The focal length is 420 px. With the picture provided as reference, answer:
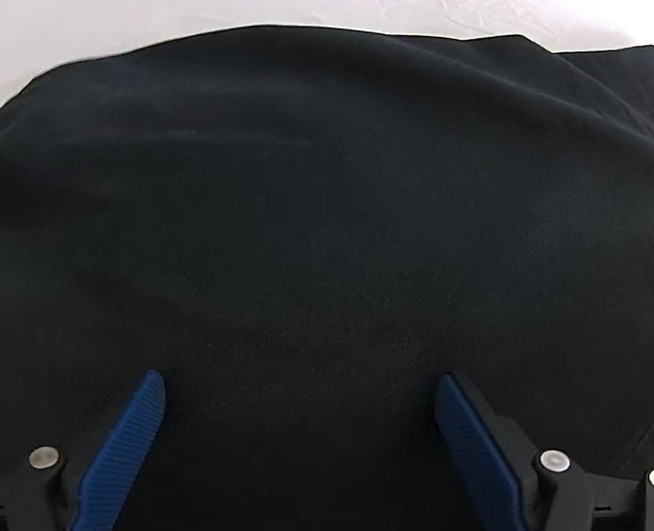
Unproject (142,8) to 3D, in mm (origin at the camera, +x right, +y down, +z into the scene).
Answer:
(-120, -171, 221)

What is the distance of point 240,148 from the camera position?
0.493ft

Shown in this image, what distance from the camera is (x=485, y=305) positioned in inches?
5.46

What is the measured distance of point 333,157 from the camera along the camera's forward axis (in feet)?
0.51

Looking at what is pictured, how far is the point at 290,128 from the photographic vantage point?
157 millimetres

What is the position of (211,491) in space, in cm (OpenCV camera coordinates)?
(-3.1, 6.4, 10.3)

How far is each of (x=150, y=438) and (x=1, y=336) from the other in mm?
67

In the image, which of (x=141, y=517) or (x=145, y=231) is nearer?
(x=141, y=517)

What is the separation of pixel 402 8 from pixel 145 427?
11.63 inches

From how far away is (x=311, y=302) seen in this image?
0.13 metres

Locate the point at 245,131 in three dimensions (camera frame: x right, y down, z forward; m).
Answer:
(-0.031, -0.052, 0.154)

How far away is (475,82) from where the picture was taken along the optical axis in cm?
17.8

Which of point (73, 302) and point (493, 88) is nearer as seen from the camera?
point (73, 302)

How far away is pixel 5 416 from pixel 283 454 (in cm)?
8.9

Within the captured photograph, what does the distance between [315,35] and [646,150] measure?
19.6 cm

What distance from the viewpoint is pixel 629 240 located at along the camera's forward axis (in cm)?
16.0

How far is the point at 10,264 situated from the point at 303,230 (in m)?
0.11

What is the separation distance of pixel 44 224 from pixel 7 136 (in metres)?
0.05

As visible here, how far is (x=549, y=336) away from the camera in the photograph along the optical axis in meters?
0.14

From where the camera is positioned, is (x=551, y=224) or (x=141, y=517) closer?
(x=141, y=517)

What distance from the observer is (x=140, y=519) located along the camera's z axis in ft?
0.31
